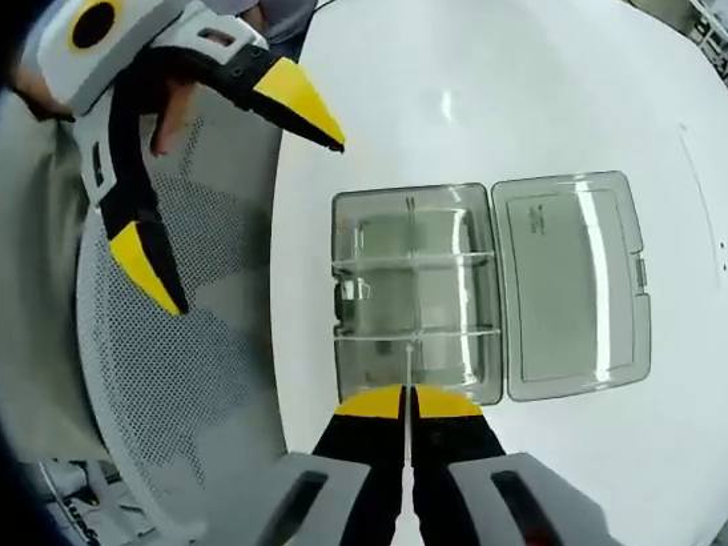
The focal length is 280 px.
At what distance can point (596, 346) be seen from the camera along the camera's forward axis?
0.484ft

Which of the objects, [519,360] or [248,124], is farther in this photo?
[248,124]

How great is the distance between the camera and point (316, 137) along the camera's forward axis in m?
0.109

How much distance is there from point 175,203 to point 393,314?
0.744ft

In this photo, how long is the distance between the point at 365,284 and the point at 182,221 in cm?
18.4

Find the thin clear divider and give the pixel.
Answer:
(407,365)

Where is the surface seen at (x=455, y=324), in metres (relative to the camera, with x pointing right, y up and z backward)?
(0.076, -0.043, -0.222)

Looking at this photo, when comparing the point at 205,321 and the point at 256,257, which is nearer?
the point at 205,321

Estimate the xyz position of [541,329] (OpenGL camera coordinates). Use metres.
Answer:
(0.126, -0.043, -0.170)

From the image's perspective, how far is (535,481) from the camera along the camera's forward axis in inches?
1.65

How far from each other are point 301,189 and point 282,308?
4.64 inches

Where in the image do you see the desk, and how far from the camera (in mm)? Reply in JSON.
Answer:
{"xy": [510, 83], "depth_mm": 239}

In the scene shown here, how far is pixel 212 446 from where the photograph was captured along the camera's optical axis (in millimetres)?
209

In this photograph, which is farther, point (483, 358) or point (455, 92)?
point (455, 92)

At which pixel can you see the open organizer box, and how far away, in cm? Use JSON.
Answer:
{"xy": [414, 293], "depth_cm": 23.2}

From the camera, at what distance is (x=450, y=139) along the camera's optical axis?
245 mm

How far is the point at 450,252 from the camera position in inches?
9.05

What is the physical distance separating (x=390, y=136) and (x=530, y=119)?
156 mm

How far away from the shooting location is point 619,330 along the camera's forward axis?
0.138 meters

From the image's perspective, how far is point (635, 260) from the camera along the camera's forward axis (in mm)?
133
